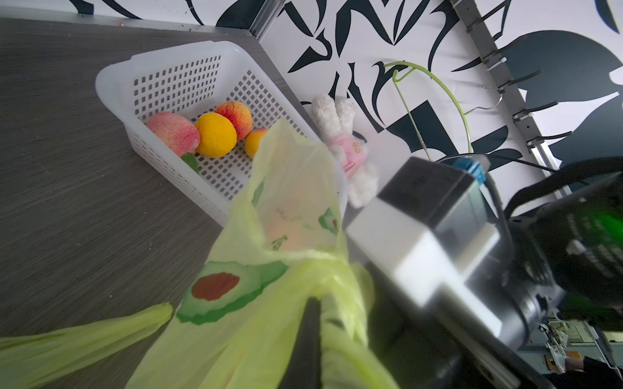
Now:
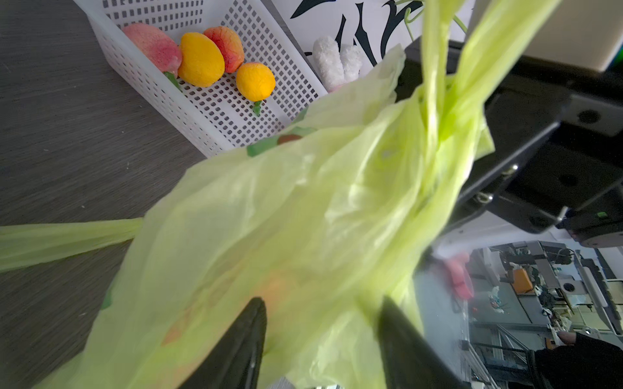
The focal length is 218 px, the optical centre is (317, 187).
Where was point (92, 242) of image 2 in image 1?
[121, 334]
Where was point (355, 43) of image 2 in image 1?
[349, 95]
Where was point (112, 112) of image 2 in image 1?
[136, 194]
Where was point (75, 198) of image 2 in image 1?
[104, 288]
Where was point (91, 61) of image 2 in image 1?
[117, 147]
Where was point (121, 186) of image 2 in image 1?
[144, 268]
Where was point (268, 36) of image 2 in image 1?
[274, 105]
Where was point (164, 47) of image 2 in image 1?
[187, 134]
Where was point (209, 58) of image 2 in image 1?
[224, 135]
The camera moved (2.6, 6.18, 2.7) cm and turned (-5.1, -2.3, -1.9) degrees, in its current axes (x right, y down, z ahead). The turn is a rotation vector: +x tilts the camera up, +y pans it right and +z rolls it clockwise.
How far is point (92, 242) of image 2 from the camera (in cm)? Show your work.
Same point in image 1: (121, 334)
Lens distortion: small, but non-square pixels can throw off triangulation
Estimated depth ≈ 21.1 cm
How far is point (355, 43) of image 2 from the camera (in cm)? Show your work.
Same point in image 1: (349, 95)
Lens distortion: small, but non-square pixels can throw off triangulation
Estimated depth ≈ 62.5 cm
